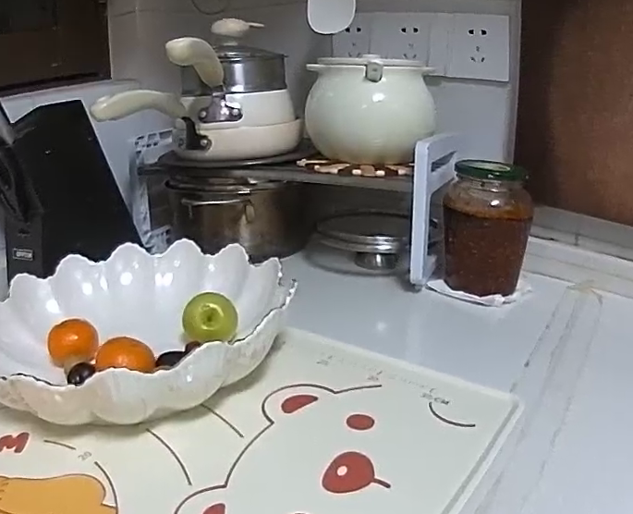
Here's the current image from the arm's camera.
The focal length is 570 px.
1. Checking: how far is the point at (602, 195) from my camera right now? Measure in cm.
63.7
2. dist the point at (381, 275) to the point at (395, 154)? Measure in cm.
15.1
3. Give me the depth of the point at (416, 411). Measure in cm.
41.4
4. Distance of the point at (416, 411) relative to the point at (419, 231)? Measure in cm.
24.3
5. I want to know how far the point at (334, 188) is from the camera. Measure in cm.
81.2
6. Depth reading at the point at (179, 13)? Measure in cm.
82.7
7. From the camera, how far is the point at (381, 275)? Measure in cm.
70.4
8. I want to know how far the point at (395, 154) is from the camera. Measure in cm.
66.8
